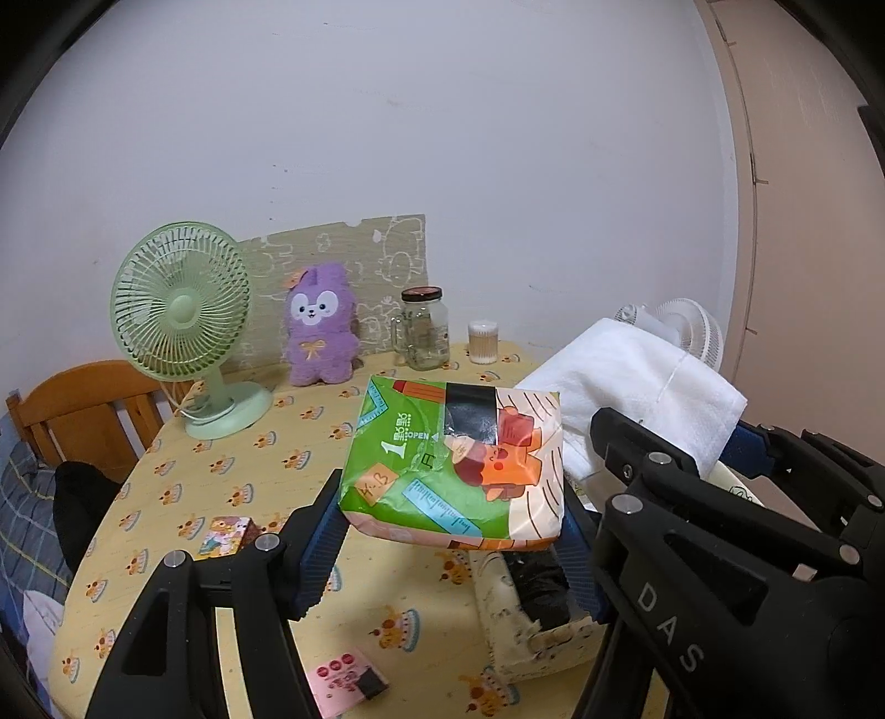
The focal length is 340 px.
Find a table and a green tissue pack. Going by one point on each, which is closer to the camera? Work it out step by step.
Table: at (310, 437), depth ≈ 43.9 cm
Green tissue pack: at (453, 464), depth ≈ 10.6 cm
Depths: 10.6 < 43.9
Closer to the camera: green tissue pack
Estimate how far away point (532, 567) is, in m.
0.21
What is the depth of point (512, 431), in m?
0.11
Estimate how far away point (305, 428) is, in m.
0.46
